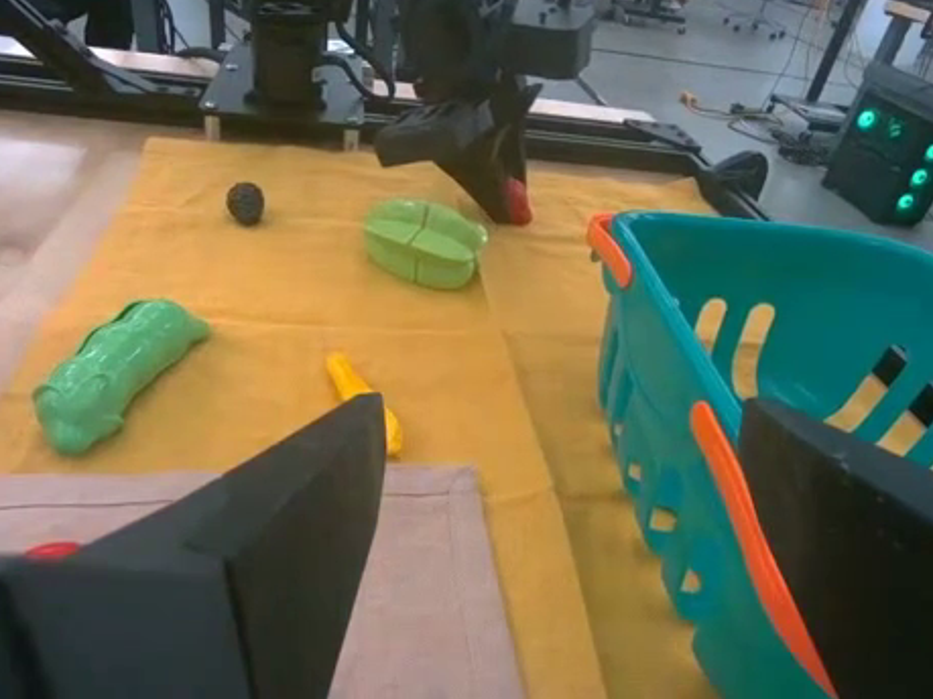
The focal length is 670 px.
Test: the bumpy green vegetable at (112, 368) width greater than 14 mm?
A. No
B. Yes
B. Yes
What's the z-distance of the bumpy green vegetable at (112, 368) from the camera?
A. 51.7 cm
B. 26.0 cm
B. 26.0 cm
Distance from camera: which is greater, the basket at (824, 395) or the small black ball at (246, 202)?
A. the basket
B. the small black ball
B. the small black ball
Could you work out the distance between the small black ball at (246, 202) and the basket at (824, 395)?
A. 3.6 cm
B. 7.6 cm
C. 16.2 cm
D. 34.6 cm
D. 34.6 cm
